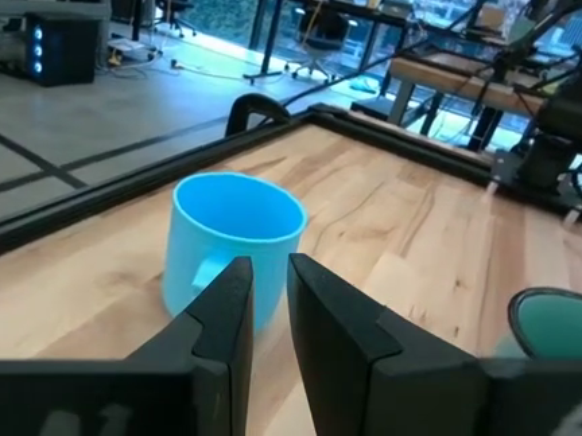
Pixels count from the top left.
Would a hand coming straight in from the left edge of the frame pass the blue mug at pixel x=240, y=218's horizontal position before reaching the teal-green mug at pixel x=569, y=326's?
Yes
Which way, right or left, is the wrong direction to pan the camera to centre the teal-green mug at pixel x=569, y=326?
Left
